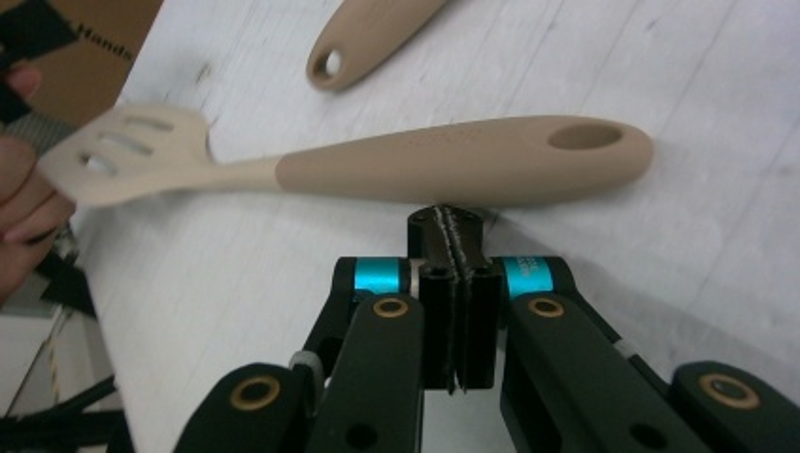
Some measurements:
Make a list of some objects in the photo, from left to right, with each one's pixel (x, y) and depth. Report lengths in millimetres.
beige slotted spatula: [129, 151]; 229 mm
beige utensil handle: [363, 34]; 137 mm
beige utensil handle: [495, 163]; 94 mm

